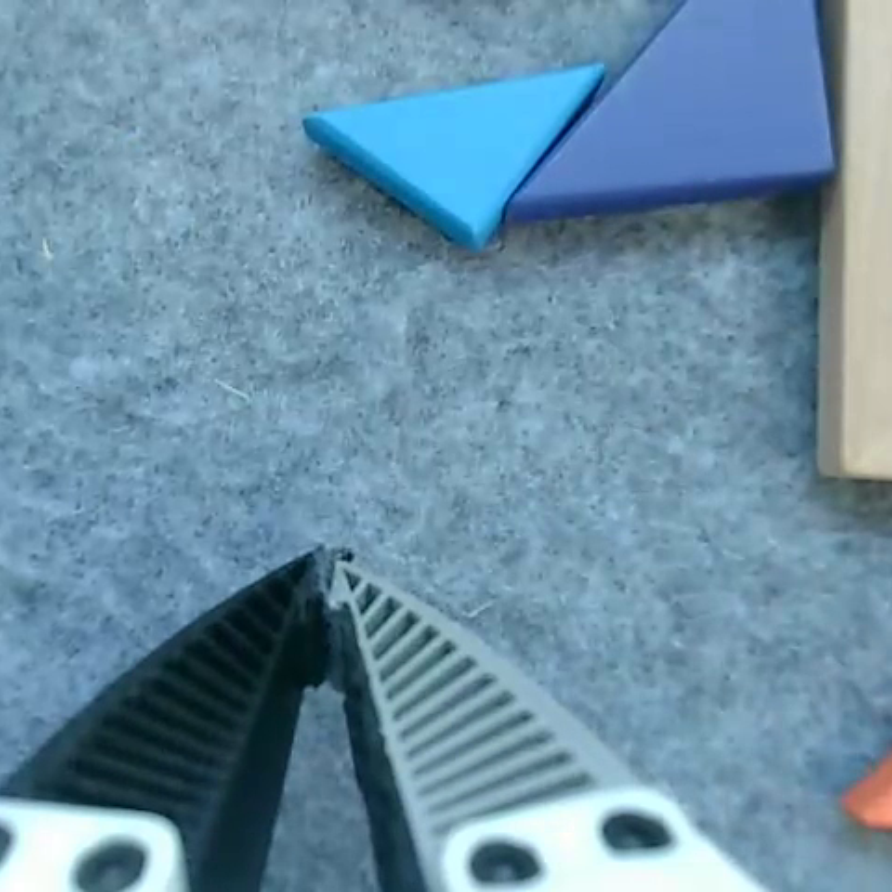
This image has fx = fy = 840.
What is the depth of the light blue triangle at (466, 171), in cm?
12.7
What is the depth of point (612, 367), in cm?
12.9
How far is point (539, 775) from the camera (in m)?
0.08
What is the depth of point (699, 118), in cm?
12.3
